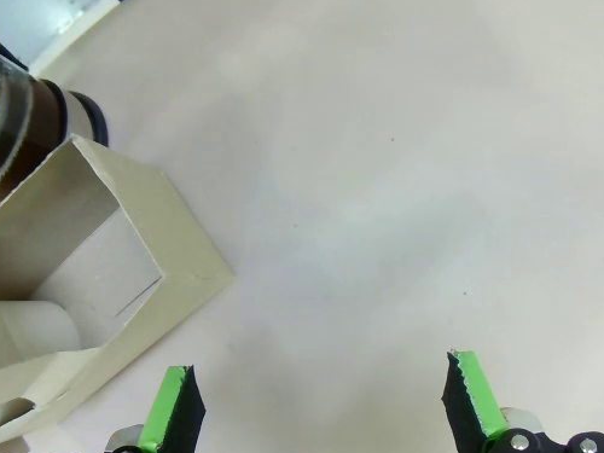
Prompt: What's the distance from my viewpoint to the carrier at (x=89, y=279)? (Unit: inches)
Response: About 10.3 in

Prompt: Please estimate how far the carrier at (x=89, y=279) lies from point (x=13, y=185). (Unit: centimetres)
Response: About 8.3 cm

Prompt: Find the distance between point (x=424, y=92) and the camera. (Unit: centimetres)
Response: About 24.2 cm

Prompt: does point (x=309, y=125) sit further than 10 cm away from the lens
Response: Yes

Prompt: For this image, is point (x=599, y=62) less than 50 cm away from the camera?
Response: Yes

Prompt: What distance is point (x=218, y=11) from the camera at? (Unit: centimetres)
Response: About 27.3 cm

